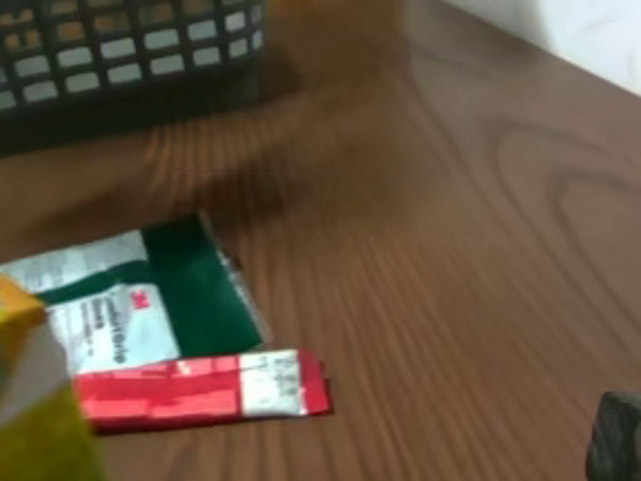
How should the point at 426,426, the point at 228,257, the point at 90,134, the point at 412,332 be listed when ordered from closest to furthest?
the point at 426,426, the point at 412,332, the point at 228,257, the point at 90,134

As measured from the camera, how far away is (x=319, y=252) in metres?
0.406

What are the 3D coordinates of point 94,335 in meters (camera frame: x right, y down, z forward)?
(-0.110, 0.046, 0.341)

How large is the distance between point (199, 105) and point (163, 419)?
1.228ft

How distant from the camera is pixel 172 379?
1.013 feet

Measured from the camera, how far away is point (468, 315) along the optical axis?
34.7 centimetres

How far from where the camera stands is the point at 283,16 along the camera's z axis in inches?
35.28

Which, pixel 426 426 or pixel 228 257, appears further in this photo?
pixel 228 257

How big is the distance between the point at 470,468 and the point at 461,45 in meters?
0.506

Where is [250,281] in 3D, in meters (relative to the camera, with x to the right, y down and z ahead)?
(-0.039, 0.022, 0.389)

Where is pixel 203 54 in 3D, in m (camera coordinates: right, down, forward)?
(-0.098, -0.155, 0.590)

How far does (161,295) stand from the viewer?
0.371m

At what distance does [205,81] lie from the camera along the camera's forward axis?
60.3cm

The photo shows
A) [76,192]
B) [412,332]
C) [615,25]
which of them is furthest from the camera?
[615,25]

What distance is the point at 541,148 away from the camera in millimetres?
489

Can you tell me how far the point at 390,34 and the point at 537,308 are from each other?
0.480m

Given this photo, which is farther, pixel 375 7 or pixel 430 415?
pixel 375 7

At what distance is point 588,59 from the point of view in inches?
23.50

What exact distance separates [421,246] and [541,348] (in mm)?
97

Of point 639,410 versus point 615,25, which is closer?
point 639,410

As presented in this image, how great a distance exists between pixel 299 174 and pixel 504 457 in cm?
26.6

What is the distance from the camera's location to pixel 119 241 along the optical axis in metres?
0.421

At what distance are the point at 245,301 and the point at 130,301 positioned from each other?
60 millimetres
